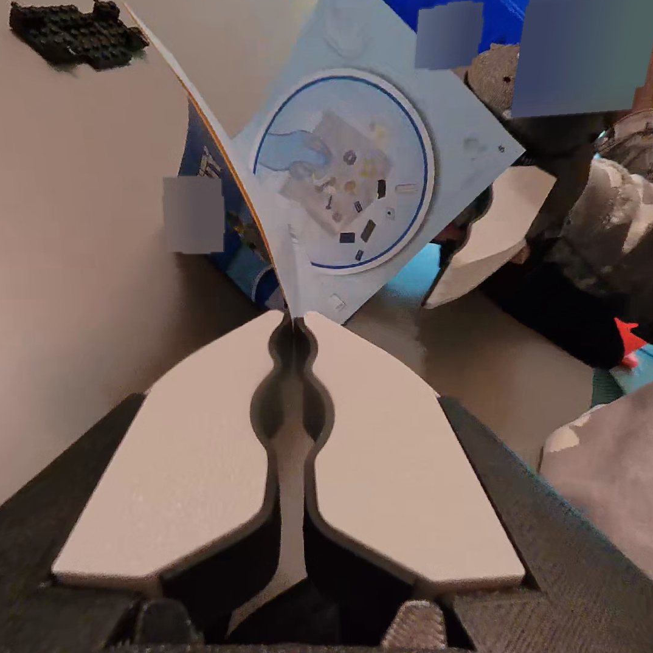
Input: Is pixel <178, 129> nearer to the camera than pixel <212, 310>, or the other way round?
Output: pixel <212, 310>
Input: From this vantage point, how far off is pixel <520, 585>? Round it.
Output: ~6 cm
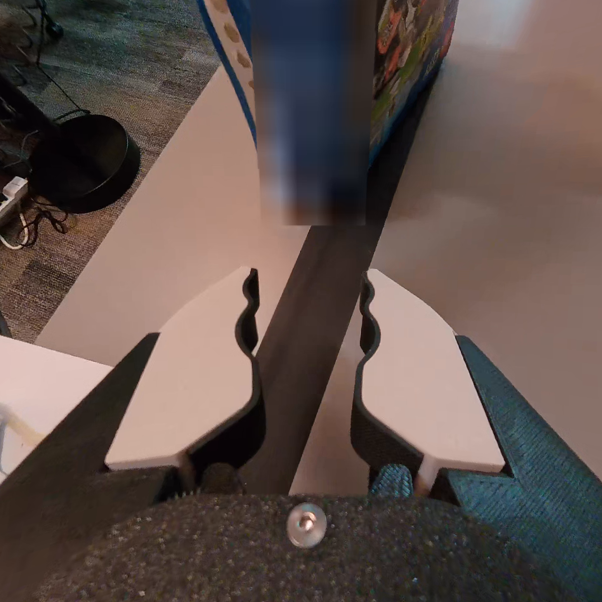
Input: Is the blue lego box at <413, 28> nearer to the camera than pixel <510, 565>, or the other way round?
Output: pixel <510, 565>
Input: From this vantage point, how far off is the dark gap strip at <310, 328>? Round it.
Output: ~21 cm
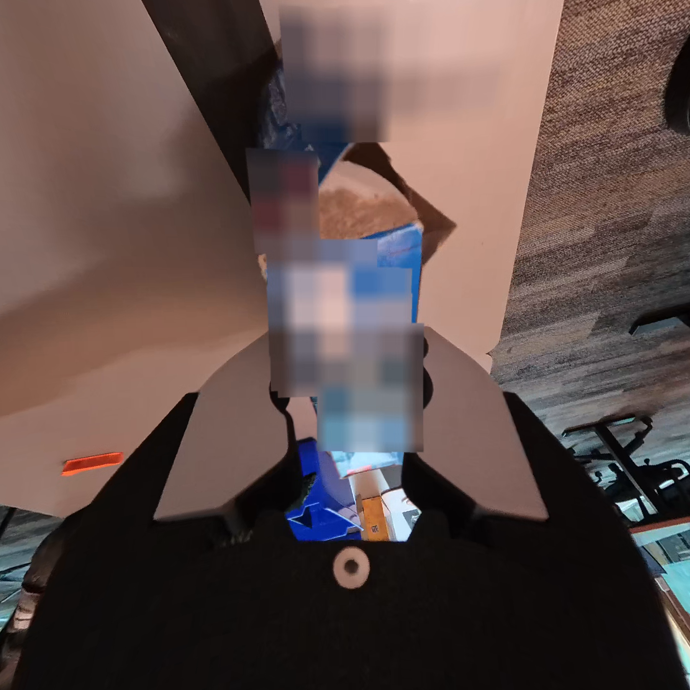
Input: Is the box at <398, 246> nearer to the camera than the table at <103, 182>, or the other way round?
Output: the box
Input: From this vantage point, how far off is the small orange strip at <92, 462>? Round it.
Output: ~40 cm
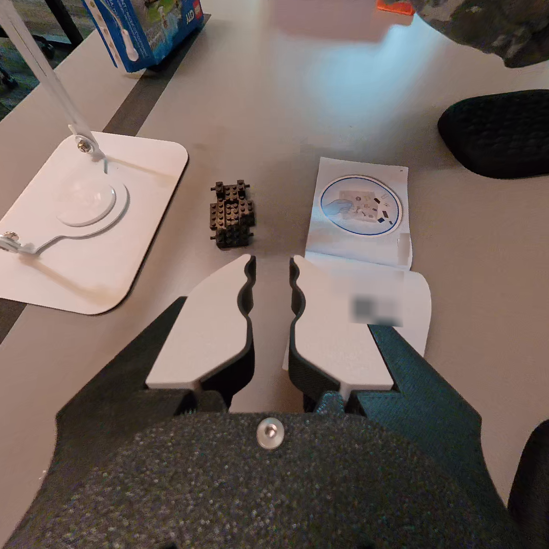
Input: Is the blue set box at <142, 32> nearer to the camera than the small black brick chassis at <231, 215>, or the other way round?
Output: the small black brick chassis
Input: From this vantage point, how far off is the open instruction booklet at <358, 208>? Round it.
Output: ~26 cm
